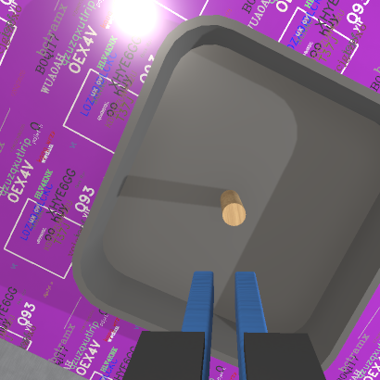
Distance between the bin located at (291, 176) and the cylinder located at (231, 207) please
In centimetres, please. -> Straight line: 10.1 cm.
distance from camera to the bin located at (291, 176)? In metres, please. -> The bin located at (291, 176) sits about 0.378 m away.
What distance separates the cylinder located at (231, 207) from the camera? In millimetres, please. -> 316 mm or so.
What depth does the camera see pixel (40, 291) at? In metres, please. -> 0.421 m from the camera.
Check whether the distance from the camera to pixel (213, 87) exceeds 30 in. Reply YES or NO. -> NO
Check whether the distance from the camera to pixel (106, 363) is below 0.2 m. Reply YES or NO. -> NO
